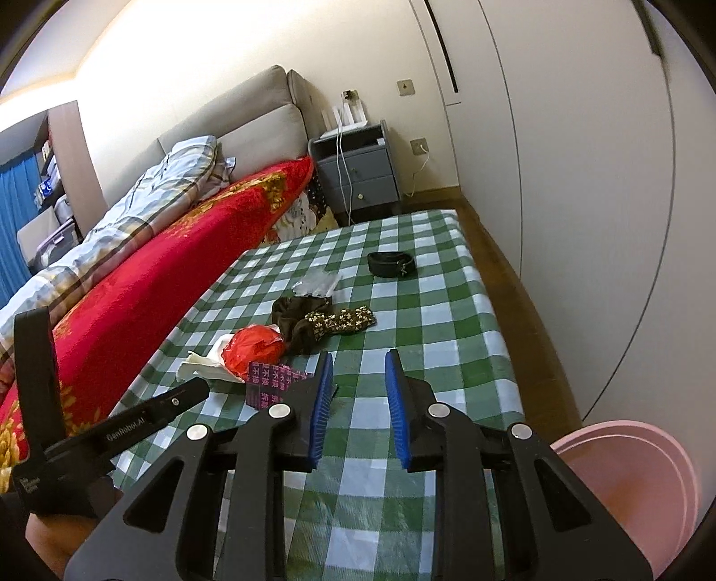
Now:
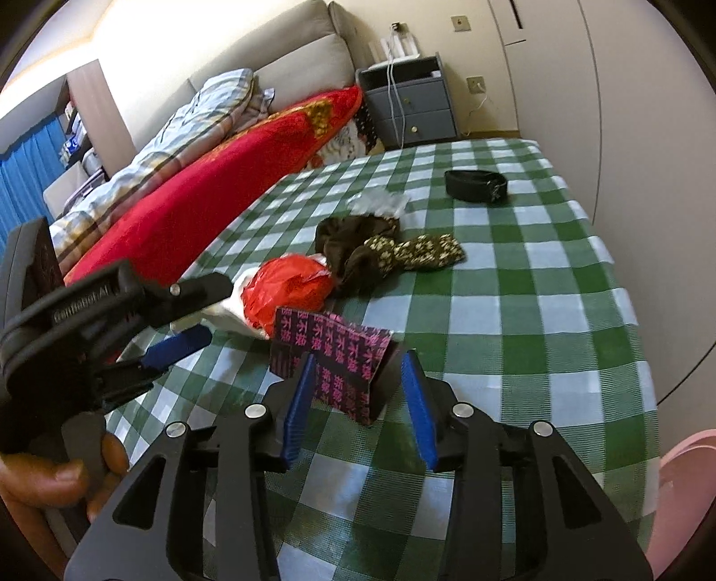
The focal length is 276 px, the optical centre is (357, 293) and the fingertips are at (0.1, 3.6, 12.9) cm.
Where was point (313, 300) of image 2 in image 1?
[272, 357]
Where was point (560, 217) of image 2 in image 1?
[454, 282]
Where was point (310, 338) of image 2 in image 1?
[271, 380]
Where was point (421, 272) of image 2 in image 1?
[344, 335]
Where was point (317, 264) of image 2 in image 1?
[274, 332]
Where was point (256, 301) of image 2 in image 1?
[234, 359]
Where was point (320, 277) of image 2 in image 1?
[276, 342]
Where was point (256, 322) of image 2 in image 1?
[235, 372]
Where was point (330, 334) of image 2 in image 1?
[283, 376]
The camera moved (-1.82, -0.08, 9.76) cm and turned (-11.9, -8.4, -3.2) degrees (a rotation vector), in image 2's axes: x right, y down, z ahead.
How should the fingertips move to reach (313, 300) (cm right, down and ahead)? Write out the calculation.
Same point in image 1: (272, 357)
Lens distortion: small
Without the rotation = (272, 357) rotated by (11.9, 8.4, 3.2) degrees = (315, 294)
Shift in y = 294 - 300 = -6 px, too small to triangulate
Depth ≈ 18.6 cm
Right of the camera = (x - centre x) · depth / focal length = (313 - 357) · 18.6 / 276 = -3.0 cm
Down from the camera = (y - centre y) · depth / focal length = (300 - 293) · 18.6 / 276 = 0.5 cm
Offset = (right, down, depth) - fingertips = (-3.0, 0.5, 18.6) - (0.1, 3.6, 12.9) = (-3.1, -3.1, 5.7) cm
Would the fingertips close on that exact spot? no
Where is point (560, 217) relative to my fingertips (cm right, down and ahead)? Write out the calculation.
Same point in image 1: (454, 282)
Lens distortion: too large to triangulate
Depth ≈ 18.9 cm
Right of the camera ≈ 18.1 cm
Down from the camera ≈ -6.8 cm
Offset = (right, down, depth) - fingertips = (18.1, -6.8, 18.9) - (0.1, 3.6, 12.9) = (18.0, -10.4, 6.0) cm
Would the fingertips close on that exact spot? no
